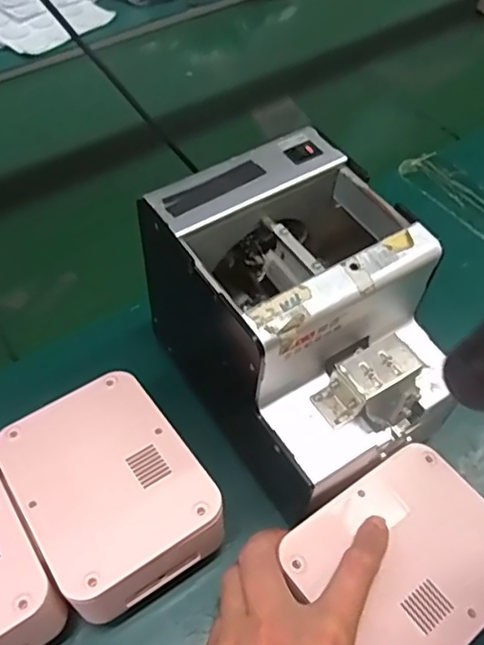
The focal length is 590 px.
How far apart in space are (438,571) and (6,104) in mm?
599

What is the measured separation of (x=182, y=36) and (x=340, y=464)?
0.742 m

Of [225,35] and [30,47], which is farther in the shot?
[225,35]

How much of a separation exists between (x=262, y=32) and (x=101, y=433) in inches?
29.01

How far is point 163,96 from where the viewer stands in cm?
89.5

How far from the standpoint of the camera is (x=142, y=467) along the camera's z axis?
34.2 centimetres

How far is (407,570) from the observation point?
31.6cm

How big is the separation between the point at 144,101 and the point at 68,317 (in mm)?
498

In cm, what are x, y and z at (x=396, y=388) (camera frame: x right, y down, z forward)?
(8.9, 3.9, 34.2)

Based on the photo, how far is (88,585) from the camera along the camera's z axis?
0.296m

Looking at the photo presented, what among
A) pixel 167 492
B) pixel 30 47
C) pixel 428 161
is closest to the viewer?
pixel 167 492

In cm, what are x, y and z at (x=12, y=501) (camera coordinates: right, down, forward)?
(-13.1, 10.2, 33.0)

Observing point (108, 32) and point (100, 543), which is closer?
point (100, 543)

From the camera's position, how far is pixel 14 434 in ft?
1.186

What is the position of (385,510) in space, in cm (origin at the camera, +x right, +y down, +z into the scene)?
(8.3, 10.9, 33.7)

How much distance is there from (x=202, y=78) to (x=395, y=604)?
0.821 metres

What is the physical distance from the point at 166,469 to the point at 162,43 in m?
0.712

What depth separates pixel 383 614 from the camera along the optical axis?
29.8 centimetres

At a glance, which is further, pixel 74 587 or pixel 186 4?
pixel 186 4

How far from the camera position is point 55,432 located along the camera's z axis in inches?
14.18

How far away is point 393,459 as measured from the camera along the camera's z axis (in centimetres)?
36.0

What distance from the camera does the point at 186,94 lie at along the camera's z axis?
3.045ft

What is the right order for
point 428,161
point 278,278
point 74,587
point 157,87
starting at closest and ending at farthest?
point 74,587 → point 278,278 → point 428,161 → point 157,87
